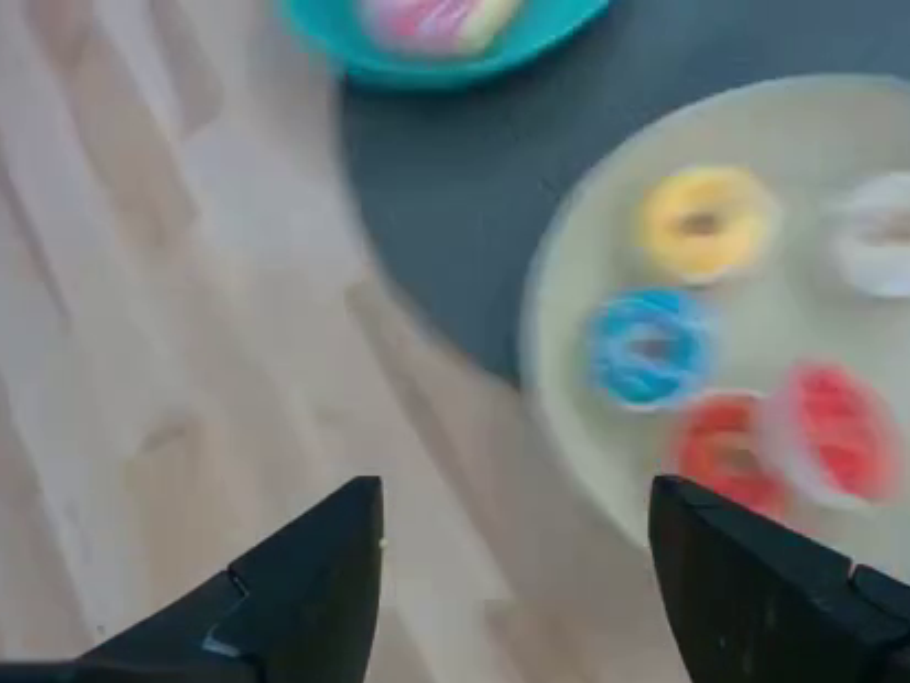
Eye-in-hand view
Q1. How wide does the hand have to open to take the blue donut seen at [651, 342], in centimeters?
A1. 4.5

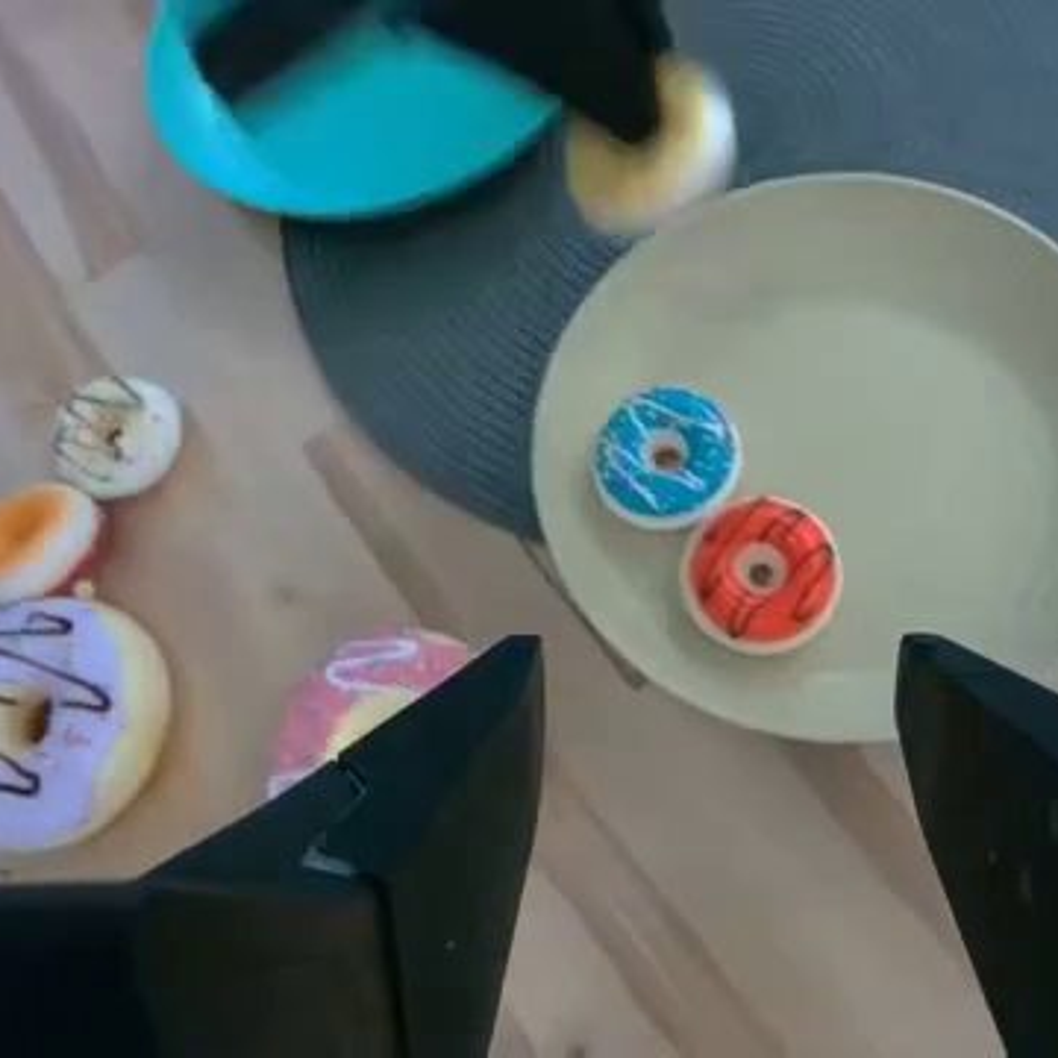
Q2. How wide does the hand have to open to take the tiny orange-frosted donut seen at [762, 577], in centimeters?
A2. 4.9

